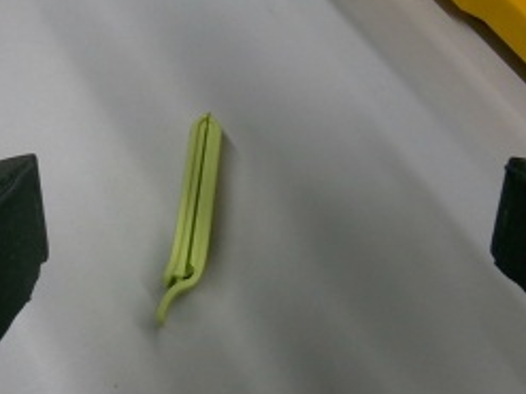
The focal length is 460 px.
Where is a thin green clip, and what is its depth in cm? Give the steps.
Location: (184, 269)
Opposite edges: (180, 292), (212, 118)
Size in pixels = sqrt((212 - 180)^2 + (292 - 118)^2) = 177 px
Actual size: about 5.6 cm
Depth = focal length * actual size / size in pixels = 460 * 5.6 / 177 = 14.6 cm
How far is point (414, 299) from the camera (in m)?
0.15
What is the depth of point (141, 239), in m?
0.15
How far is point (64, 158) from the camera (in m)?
0.15
